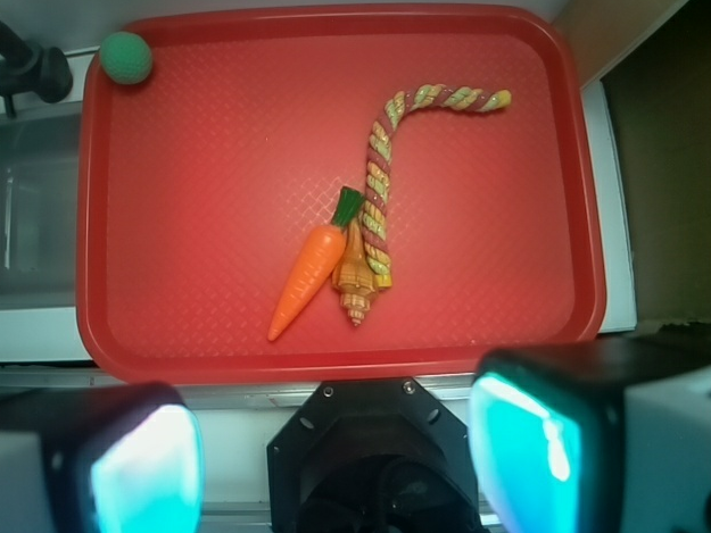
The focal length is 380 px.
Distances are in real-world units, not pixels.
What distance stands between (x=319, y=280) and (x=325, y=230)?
3.7 cm

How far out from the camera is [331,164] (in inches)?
11.94

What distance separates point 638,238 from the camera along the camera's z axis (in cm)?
30.9

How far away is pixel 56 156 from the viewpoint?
29.8cm

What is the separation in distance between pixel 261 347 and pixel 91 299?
0.136 metres

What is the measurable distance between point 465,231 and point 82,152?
316 mm

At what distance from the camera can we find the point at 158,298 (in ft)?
0.933

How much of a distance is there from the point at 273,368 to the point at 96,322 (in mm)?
143

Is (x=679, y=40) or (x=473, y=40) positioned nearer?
(x=679, y=40)

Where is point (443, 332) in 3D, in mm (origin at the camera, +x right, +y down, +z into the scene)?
(68, 51, 293)

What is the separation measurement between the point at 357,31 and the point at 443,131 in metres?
0.115

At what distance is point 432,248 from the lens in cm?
30.0

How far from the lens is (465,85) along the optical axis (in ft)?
1.041

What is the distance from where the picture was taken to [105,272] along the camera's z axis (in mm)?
283

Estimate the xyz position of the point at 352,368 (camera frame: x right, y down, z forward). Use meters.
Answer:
(-0.002, 0.075, 0.274)

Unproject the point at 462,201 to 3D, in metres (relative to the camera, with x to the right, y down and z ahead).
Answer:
(0.086, -0.052, 0.306)

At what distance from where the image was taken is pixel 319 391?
26.7 centimetres

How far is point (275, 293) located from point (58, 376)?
19.2 cm

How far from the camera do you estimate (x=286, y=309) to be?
0.909 ft
